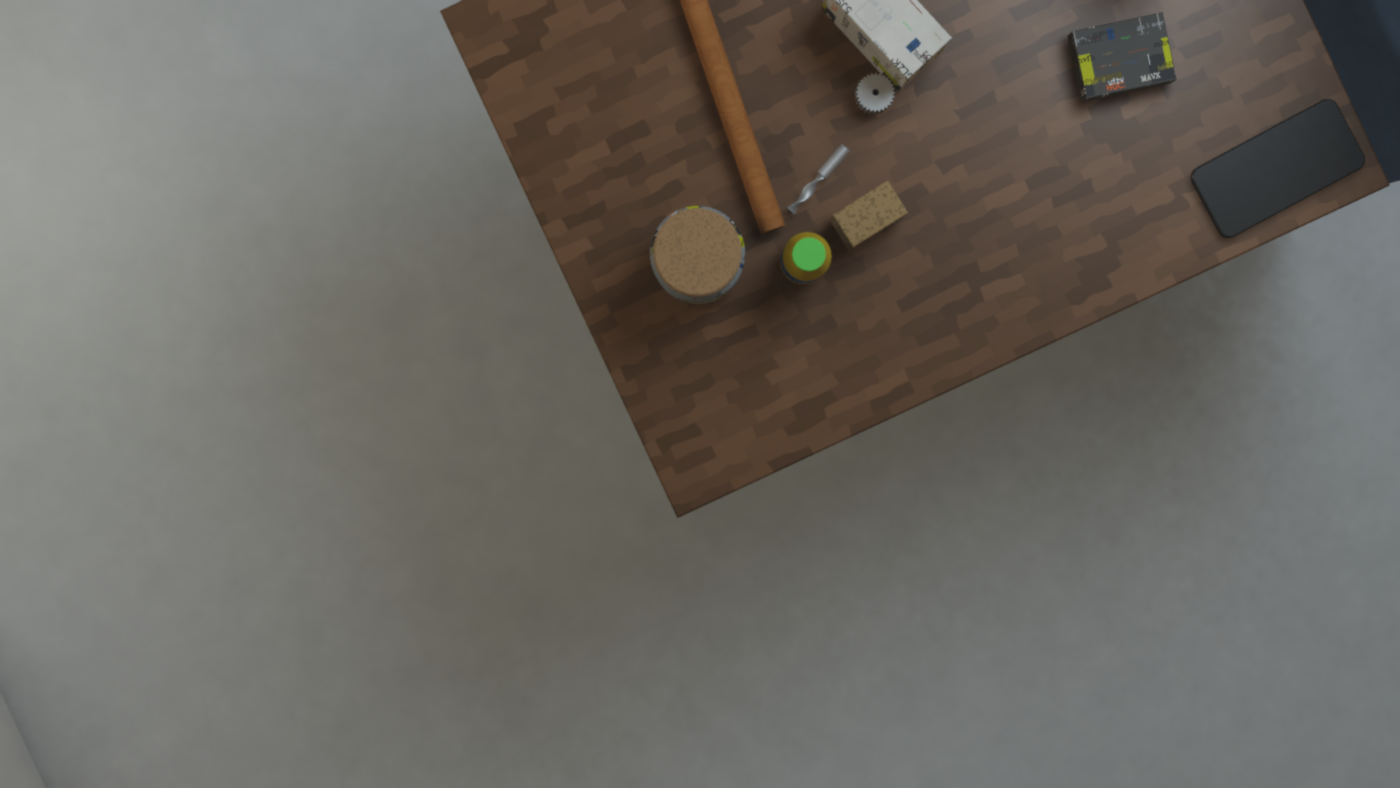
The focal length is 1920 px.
How far into the scene is the box located at (x=1121, y=57), counting from the camera (cm)?

182 cm

Of the spot at (x=12, y=459) and the spot at (x=1238, y=182), which is a longer way from the camera?

The spot at (x=12, y=459)

How far is the bottle located at (x=805, y=258) from where the picture was taken (cm)?

174 cm

What's the depth of the jar located at (x=697, y=254) in this frame (cm)?

175 cm

Say which is nearer to the lens: the spot at (x=857, y=25) or the spot at (x=966, y=528).

The spot at (x=857, y=25)

Not the pixel distance, the real one: how far is the box located at (x=1121, y=57) from the bottle located at (x=805, y=258) (cm)?

37 cm

